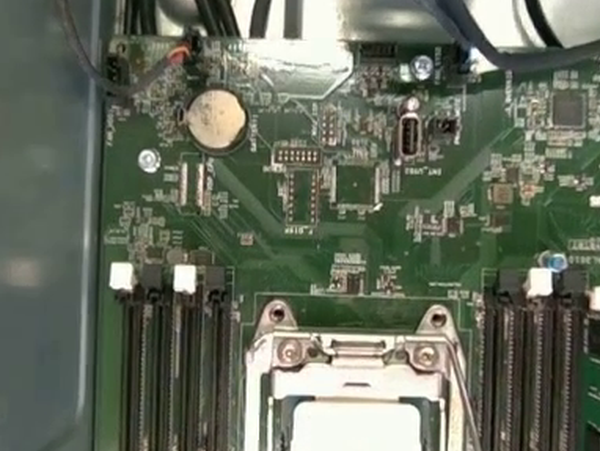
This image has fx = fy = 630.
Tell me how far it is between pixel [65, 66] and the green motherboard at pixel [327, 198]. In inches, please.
3.7
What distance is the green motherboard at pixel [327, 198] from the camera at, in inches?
8.6
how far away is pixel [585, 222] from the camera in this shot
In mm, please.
216
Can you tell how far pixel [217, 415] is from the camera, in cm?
21.3
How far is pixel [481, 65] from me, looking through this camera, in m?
0.218
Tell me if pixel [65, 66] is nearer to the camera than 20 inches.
Yes.
